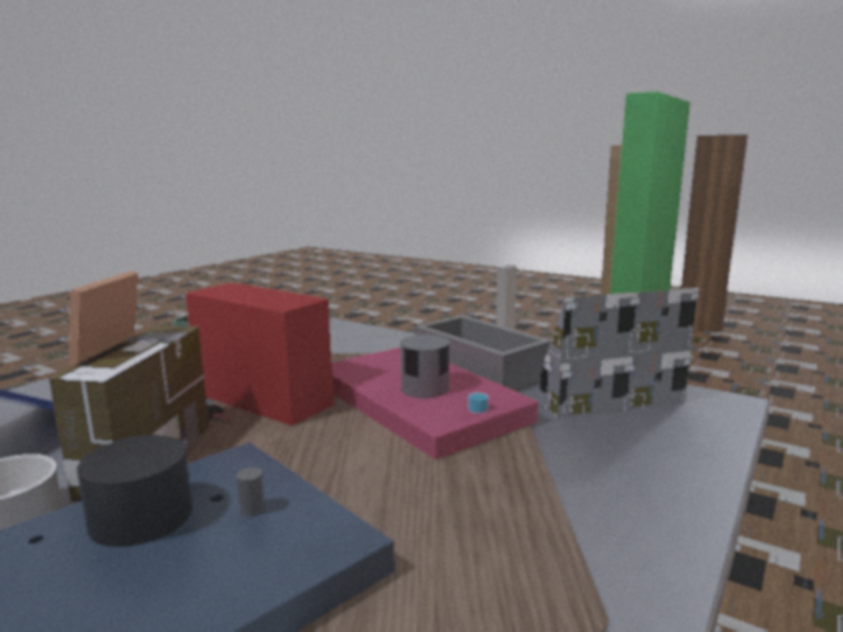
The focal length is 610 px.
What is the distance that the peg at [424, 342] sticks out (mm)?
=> 41
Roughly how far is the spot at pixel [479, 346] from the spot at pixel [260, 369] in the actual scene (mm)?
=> 196
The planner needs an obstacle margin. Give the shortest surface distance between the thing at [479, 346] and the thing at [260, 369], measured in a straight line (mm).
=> 127
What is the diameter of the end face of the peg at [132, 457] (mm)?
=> 52
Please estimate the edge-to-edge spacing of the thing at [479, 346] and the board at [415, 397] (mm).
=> 10
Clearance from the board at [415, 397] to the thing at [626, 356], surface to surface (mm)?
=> 21
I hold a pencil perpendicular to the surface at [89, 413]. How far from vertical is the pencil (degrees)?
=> 90
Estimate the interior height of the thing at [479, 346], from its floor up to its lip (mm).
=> 31
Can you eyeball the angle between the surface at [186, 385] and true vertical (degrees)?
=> 0
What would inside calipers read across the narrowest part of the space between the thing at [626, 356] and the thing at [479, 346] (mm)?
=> 20
